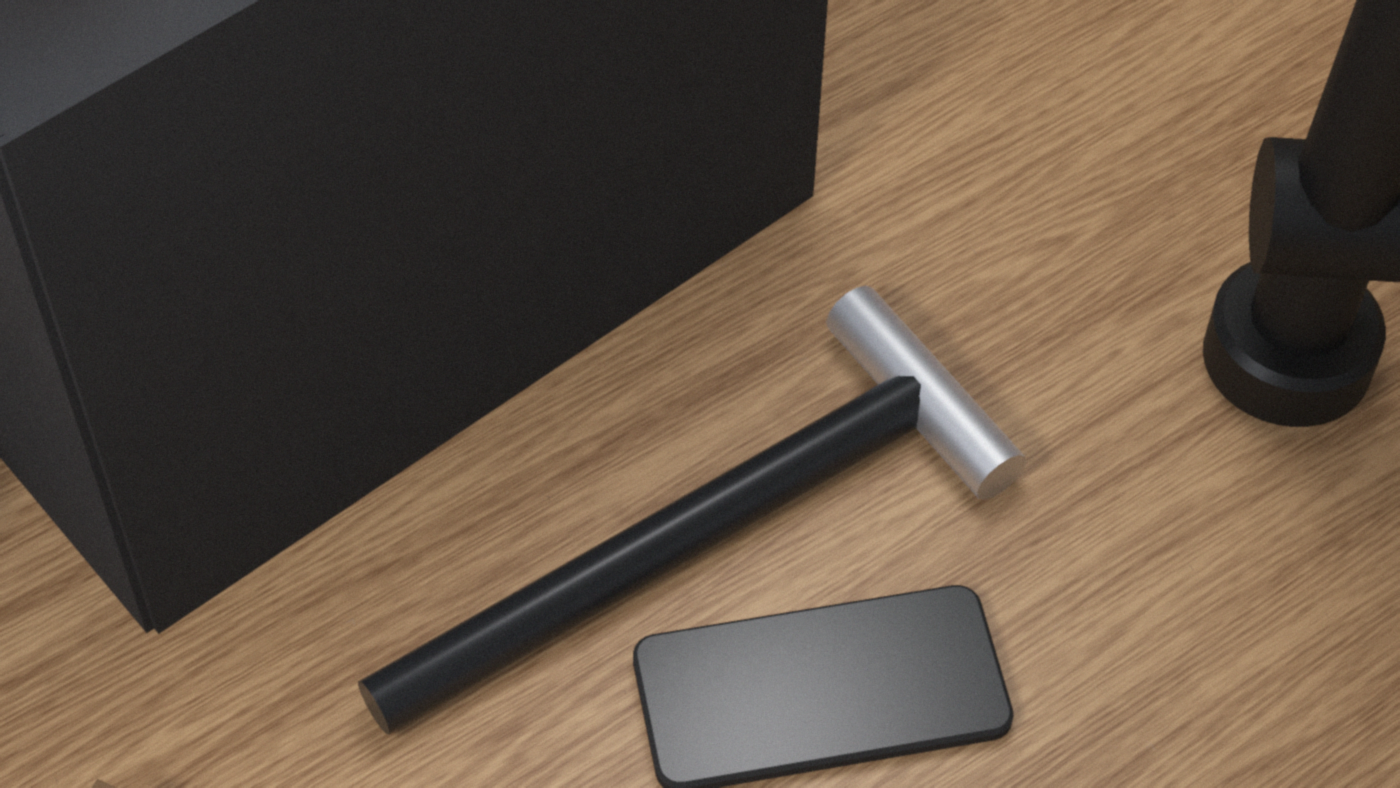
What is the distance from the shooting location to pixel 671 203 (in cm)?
112.9

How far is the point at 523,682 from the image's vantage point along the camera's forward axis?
106.5 cm

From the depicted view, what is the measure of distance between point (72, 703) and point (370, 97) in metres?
0.299

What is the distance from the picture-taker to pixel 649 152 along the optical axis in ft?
3.573

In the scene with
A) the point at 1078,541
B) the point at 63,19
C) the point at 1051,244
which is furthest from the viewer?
the point at 1051,244

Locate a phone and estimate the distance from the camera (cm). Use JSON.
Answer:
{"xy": [820, 688], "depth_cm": 105.5}

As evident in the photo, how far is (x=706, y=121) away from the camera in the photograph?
1.104m

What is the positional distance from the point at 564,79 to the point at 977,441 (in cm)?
24.3

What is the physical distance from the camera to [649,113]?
106.9 cm

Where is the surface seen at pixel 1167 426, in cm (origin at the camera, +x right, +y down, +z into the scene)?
(20.7, 1.4, 114.2)

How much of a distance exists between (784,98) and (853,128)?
0.359ft

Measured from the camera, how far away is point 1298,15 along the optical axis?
1285 mm

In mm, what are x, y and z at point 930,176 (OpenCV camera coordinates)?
(109, -103, 1223)

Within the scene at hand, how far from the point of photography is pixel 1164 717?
1.059 metres

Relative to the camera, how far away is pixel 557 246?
1088 mm

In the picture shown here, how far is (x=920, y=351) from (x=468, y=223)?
221 mm

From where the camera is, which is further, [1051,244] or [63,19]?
[1051,244]

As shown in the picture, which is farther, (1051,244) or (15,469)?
(1051,244)
